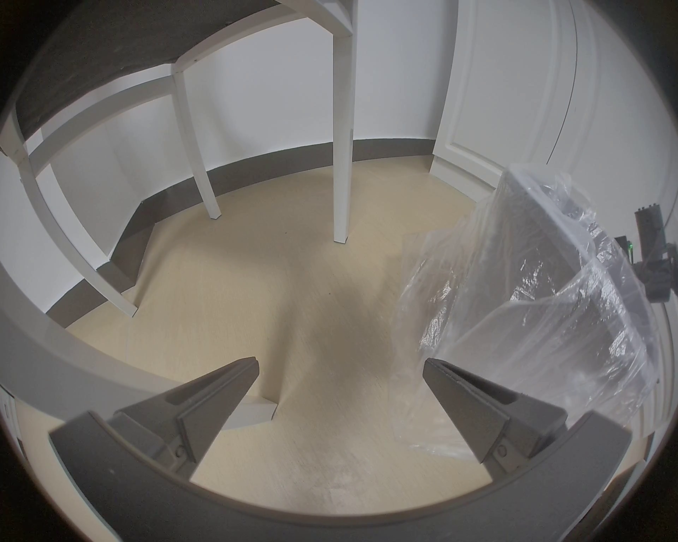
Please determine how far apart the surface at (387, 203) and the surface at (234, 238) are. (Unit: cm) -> roughly 41.7 centimetres
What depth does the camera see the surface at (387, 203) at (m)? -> It's about 0.497 metres away.
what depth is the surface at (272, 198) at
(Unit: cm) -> The camera is 50.4 centimetres from the surface at (272, 198).
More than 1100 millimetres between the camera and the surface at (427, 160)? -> no
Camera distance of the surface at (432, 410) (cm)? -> Roughly 19.4 centimetres from the viewpoint.
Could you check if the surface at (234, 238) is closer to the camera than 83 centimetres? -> yes
